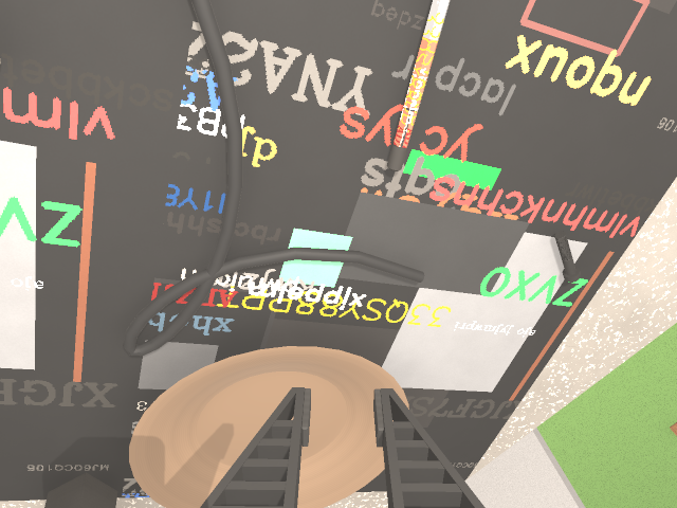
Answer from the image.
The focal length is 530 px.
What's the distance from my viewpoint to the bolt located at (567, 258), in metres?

0.299 m.

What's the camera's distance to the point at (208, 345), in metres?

0.289 m.

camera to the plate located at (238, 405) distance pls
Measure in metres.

0.316 m.

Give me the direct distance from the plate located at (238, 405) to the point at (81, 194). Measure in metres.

0.155 m.

